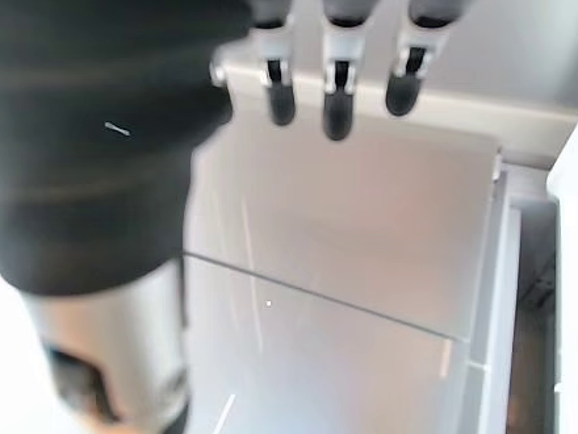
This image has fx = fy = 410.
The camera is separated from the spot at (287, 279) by 718 mm.
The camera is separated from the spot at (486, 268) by 758 mm.
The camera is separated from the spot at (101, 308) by 72 mm.
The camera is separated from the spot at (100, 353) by 76 mm.
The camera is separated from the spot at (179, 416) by 98 mm.
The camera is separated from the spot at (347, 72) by 175 mm.
